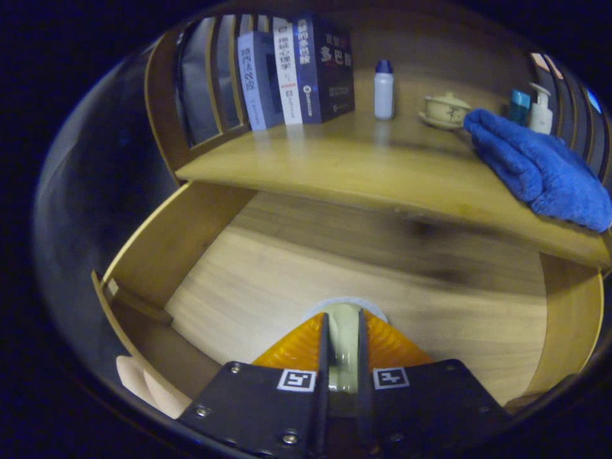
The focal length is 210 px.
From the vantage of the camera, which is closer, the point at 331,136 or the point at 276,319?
the point at 276,319

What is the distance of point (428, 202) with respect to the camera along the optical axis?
4.52 inches

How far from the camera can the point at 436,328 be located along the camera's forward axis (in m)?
0.145

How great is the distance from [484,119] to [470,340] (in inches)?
10.36

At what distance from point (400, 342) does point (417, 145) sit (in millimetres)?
214

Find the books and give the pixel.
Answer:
[289, 70]

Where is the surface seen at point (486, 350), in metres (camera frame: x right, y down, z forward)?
(0.165, 0.136, 0.108)

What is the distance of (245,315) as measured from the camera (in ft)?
0.636

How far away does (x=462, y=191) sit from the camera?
118 mm

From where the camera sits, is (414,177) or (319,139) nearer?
(414,177)

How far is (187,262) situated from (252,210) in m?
0.131

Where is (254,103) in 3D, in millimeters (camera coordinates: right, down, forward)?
(-95, -230, 271)

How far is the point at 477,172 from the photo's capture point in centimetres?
13.6

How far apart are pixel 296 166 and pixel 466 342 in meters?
0.247

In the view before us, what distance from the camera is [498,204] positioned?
103mm

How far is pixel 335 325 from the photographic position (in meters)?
0.124

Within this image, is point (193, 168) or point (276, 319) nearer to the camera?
point (276, 319)

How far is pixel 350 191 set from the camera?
0.135 m
